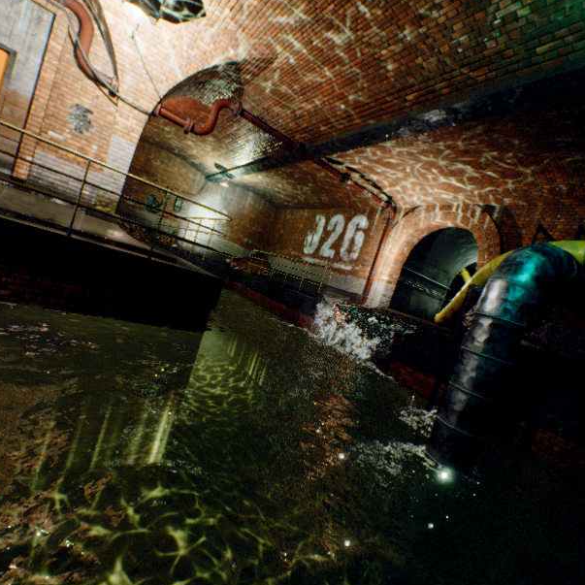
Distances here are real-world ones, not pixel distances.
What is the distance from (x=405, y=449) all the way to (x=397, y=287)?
24.7 ft

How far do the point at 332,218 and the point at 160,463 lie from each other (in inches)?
492

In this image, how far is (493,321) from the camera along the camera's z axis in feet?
12.6

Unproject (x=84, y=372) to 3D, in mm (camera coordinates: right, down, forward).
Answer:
(-3773, 1453, 5725)

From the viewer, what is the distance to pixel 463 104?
540 cm

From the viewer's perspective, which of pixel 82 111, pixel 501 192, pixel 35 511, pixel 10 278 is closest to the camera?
pixel 10 278

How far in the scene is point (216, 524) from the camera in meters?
6.46

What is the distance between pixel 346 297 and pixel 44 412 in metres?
10.3

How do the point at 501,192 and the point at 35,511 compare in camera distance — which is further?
the point at 501,192

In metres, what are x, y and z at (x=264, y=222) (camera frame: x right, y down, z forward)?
(-1.79, -4.53, 20.30)

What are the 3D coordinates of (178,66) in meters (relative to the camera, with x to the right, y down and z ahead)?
(-2.43, -4.83, 6.76)

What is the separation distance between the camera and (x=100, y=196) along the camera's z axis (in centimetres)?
702

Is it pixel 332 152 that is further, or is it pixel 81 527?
pixel 332 152

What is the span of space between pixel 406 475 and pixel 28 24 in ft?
37.1

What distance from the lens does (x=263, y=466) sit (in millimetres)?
9057

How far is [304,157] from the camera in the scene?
10050 mm

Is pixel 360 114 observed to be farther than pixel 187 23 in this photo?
Yes

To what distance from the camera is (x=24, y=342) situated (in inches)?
204

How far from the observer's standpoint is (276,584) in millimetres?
5881

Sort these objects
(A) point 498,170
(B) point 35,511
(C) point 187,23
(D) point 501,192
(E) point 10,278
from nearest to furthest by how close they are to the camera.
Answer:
(E) point 10,278 < (B) point 35,511 < (C) point 187,23 < (A) point 498,170 < (D) point 501,192

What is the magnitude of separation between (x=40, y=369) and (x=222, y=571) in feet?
16.1

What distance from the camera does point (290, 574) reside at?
6.17 metres

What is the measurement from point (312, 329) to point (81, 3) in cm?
996
